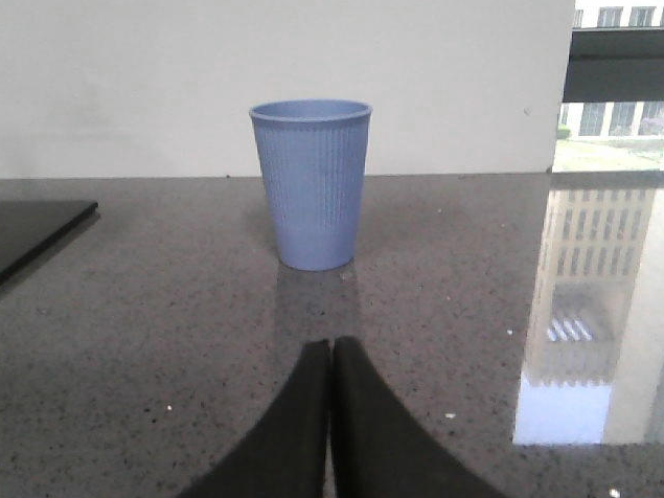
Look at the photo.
Depth-wise, point x=167, y=170 or point x=319, y=256: which comes first?
Answer:
Point x=319, y=256 is closer to the camera.
Tell me which of point x=646, y=393 and point x=210, y=268 is more distant from the lens.
Answer:
It would be point x=210, y=268.
Camera distance of point x=508, y=306? I need it in mm.
Answer:
Somewhere near 315 millimetres.
What's the distance to point x=526, y=60 from the camera position? I need it in mm.
Answer:
That's 520 millimetres.
Estimate how far point x=508, y=306 lies from point x=167, y=170 in the physical scene. I need it in mm.
Answer:
roughly 418 millimetres
Can you tell how far point x=565, y=308 is from the camera? I need it in mm.
Answer:
Roughly 311 millimetres.
Could you tell me how far apart point x=319, y=256 and point x=565, y=308 really are? I need it in mm.
Answer:
It's about 158 millimetres.
